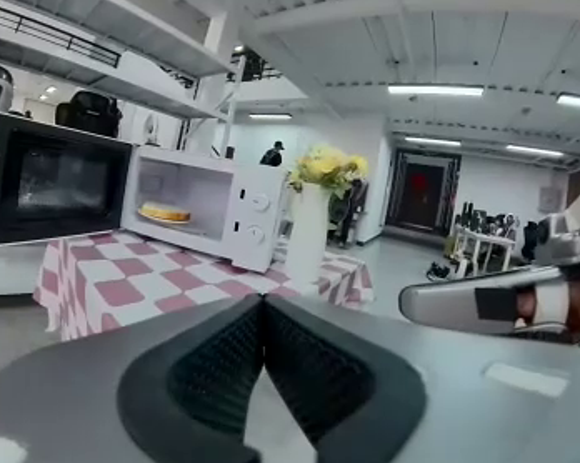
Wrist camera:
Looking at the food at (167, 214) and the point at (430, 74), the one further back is the point at (430, 74).
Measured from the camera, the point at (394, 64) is 9.2 feet away.
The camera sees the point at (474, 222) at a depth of 13.2 feet.
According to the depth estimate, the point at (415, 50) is 7.8 feet from the camera.
